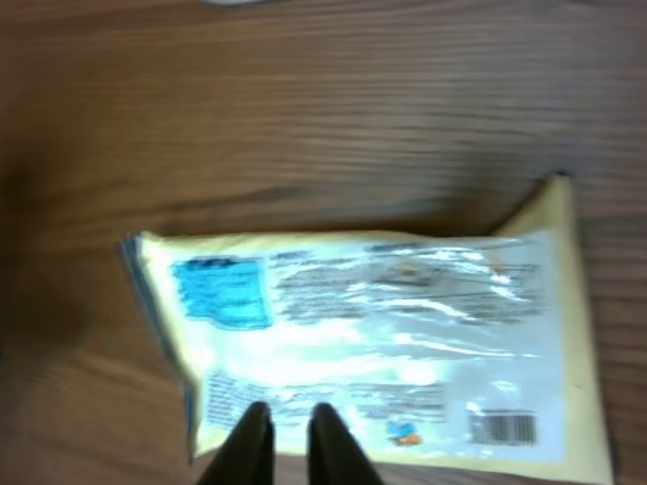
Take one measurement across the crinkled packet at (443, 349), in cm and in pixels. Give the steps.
Real span ≈ 20.0 cm
Edges: (186, 385), (590, 330)
Span in pixels = √((590 − 186)² + (385 − 330)²) = 408 px
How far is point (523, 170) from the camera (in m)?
0.20
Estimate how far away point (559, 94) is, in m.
0.19
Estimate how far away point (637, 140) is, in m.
0.19
